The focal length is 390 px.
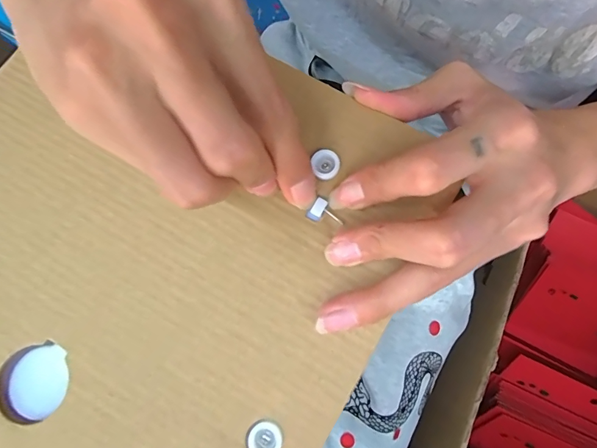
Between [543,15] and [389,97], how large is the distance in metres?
0.096

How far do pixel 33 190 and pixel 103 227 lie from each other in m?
0.038

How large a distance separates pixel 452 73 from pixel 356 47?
162 millimetres

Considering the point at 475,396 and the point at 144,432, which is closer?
the point at 144,432

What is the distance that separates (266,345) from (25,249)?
11.1 cm

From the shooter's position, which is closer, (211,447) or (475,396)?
(211,447)

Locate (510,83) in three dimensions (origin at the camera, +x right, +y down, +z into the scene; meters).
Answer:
(0.148, -0.098, 0.251)

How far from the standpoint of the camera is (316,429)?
16.0cm

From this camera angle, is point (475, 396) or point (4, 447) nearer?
point (4, 447)

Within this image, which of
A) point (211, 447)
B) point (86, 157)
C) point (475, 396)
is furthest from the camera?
point (475, 396)

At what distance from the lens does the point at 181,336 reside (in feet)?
0.551

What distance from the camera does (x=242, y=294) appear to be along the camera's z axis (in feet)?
0.549

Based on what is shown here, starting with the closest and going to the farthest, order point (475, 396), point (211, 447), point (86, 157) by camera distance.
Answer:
point (211, 447), point (86, 157), point (475, 396)

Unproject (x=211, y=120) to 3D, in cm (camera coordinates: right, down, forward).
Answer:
(-2.5, -3.1, 11.6)

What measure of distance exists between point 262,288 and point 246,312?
12 millimetres

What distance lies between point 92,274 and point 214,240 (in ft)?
0.171

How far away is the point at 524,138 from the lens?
135 mm

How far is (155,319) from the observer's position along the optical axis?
0.170 m

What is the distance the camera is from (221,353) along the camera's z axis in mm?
166

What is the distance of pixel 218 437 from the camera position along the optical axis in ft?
0.535

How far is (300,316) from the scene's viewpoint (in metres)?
0.164

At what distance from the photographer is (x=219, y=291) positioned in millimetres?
169

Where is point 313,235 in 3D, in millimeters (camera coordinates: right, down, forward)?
(7, 4, 169)
